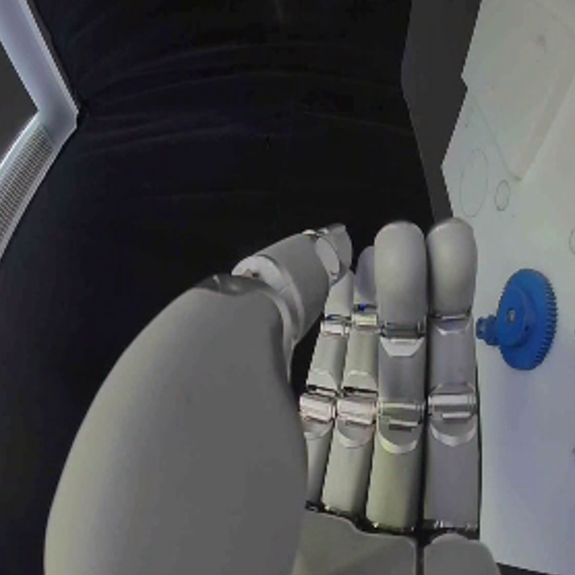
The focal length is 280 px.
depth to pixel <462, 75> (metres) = 0.285
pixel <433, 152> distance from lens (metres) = 0.411
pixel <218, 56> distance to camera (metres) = 1.076
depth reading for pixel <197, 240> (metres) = 0.797
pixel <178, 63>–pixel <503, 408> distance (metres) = 1.482
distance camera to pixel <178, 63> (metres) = 1.127
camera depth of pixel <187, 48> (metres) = 1.102
